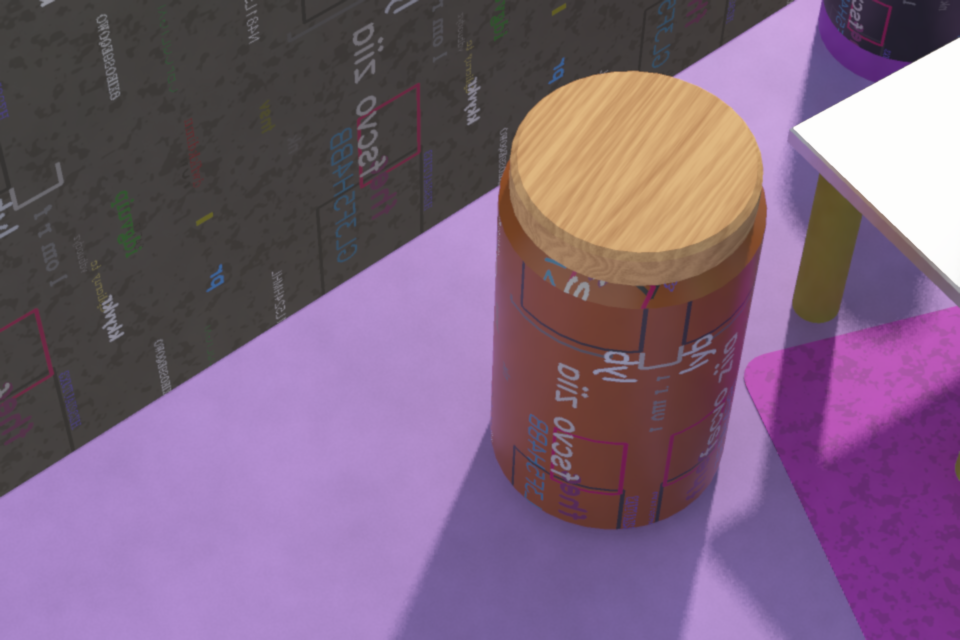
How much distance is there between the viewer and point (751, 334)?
789mm

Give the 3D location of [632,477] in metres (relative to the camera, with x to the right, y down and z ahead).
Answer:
(0.050, 0.052, 0.704)

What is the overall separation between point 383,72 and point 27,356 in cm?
22.5

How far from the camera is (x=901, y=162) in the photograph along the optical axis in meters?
0.707

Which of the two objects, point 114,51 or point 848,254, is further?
point 114,51

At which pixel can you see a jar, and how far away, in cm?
[622, 296], 63.1 cm

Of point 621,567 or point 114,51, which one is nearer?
point 621,567

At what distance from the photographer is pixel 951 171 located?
0.705 metres

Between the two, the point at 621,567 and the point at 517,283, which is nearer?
the point at 517,283

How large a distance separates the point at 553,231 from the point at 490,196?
0.670 feet

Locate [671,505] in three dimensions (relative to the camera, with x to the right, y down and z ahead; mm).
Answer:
(65, 63, 727)

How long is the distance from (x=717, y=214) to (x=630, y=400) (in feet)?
0.240

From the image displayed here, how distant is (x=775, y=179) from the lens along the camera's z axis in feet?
2.738

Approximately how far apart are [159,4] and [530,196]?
1.143ft

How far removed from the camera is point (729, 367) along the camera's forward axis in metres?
0.685

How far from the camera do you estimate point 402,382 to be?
773 mm

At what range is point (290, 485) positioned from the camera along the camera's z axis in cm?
74.6

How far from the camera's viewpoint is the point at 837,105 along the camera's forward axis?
722mm
